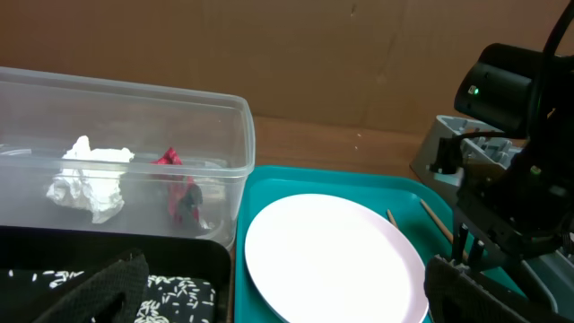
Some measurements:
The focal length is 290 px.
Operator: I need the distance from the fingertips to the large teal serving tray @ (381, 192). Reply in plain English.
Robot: The straight-line distance between the gripper tips and the large teal serving tray @ (381, 192) is 38.0 cm.
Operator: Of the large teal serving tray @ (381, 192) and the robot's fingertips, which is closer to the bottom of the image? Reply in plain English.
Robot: The robot's fingertips are nearer the bottom of the image than the large teal serving tray @ (381, 192).
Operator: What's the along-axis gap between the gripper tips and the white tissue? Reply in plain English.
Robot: Moving straight along its axis, the tool tip reaches the level of the white tissue after 13.3 cm.
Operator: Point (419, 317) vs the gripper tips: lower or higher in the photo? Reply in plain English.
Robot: In the photo, point (419, 317) appears lower than the gripper tips.
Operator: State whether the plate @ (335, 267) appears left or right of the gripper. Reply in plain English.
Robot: With respect to the fingers, the plate is located on the right.
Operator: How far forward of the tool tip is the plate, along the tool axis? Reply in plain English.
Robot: Depth-wise, along the approach, the plate lies in front of the fingers by 14.9 cm.
